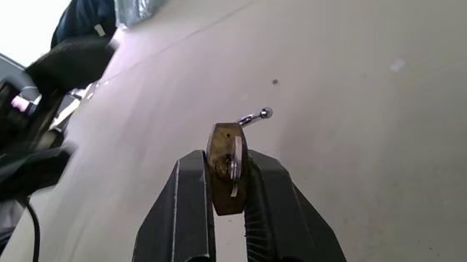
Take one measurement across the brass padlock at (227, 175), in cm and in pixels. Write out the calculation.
Real size: about 2.7 cm
Opposite edges: (227, 123), (227, 214)
Size in the image = 214 - 123 = 91 px
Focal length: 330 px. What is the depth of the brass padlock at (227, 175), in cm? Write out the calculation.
Depth = focal length * real size / size in the image = 330 * 2.7 / 91 = 9.8 cm
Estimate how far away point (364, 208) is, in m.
0.122
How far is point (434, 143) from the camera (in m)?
0.112
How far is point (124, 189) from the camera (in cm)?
29.4
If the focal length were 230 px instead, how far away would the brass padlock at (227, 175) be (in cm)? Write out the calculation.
Depth = focal length * real size / size in the image = 230 * 2.7 / 91 = 6.8 cm
